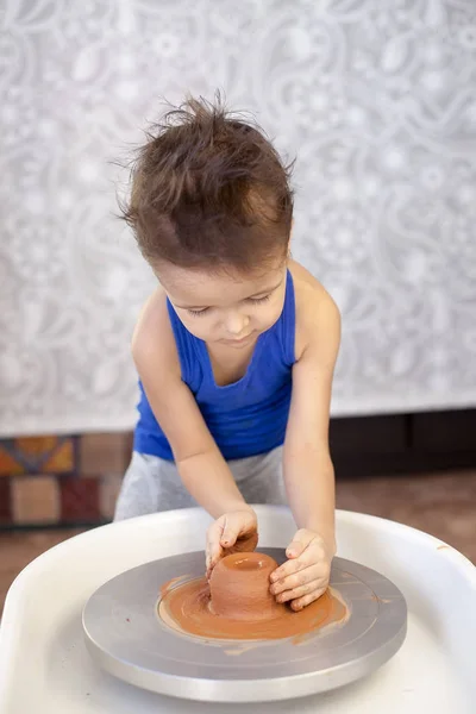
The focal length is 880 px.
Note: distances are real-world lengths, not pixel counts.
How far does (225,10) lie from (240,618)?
1.33 meters

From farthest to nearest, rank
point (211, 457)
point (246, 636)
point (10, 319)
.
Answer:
point (10, 319)
point (211, 457)
point (246, 636)

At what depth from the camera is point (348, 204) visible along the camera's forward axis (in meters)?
1.84

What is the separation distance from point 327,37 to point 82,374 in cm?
84

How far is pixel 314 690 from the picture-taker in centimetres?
63

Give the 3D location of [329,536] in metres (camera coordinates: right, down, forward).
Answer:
(0.09, 0.17, 0.86)

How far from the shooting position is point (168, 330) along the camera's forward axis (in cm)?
100

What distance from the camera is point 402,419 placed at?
208 centimetres

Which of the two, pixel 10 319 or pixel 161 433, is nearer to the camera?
pixel 161 433

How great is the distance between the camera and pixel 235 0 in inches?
67.2

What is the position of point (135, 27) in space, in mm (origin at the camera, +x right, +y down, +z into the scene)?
(-198, -634, 1697)

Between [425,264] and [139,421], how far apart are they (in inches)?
36.3

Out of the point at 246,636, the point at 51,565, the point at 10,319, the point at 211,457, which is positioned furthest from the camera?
the point at 10,319

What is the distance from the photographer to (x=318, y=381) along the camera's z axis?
38.6 inches

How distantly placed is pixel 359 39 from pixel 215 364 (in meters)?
1.02

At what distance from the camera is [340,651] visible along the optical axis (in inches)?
26.1

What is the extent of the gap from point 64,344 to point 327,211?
0.61m

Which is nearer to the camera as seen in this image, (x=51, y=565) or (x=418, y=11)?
(x=51, y=565)

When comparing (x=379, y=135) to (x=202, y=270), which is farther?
(x=379, y=135)

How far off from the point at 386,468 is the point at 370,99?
0.85 meters

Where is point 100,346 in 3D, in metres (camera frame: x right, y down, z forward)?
(-0.28, -0.02, 1.81)

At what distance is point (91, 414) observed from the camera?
1.83 meters

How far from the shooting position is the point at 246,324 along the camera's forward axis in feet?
2.58
